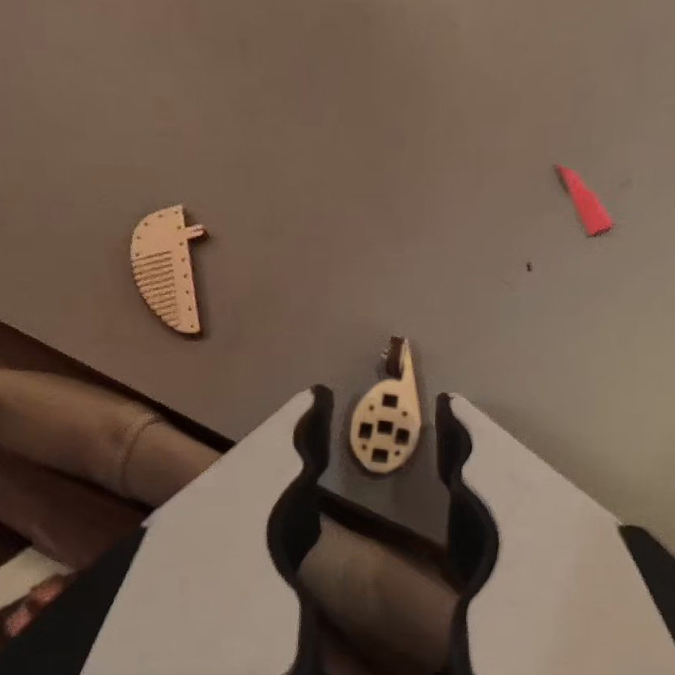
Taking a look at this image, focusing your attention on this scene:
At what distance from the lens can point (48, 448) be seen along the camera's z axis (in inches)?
7.34

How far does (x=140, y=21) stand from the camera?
0.759 feet

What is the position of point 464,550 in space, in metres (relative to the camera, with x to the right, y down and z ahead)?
(0.022, 0.037, 0.102)

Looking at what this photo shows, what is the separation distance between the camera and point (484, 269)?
176 mm

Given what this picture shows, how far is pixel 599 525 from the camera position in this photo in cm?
8.7

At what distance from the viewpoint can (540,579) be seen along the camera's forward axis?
0.08 metres

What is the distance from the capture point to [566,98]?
19.1 centimetres

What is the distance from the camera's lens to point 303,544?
0.10m

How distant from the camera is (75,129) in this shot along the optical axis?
220mm

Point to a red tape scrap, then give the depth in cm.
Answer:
(585, 199), 17.7 cm

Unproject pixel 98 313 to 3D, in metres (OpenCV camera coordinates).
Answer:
(-0.066, -0.003, 0.194)
